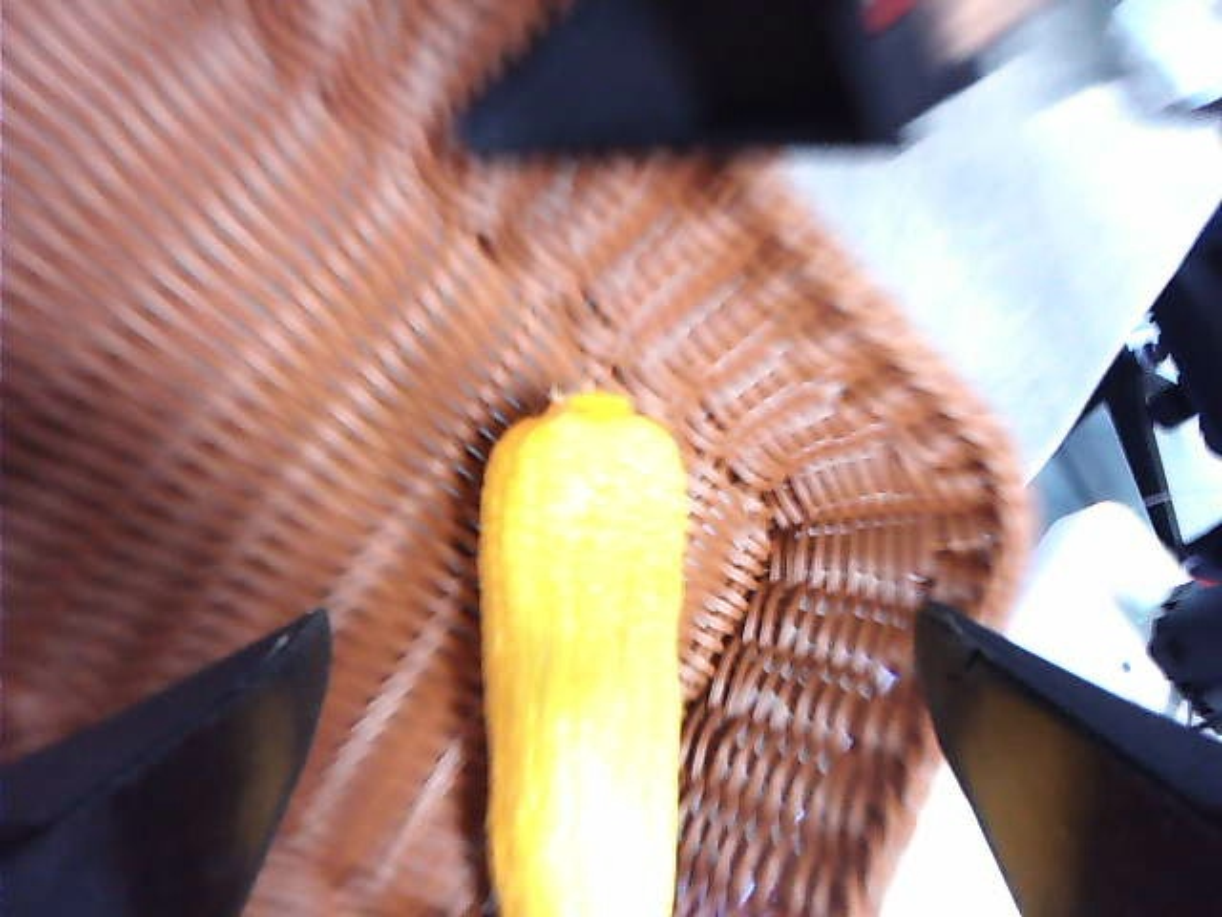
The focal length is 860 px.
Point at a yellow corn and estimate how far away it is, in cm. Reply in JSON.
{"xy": [583, 650], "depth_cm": 19.3}
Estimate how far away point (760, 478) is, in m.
0.246
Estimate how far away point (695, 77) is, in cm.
15.2
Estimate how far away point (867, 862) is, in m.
0.194
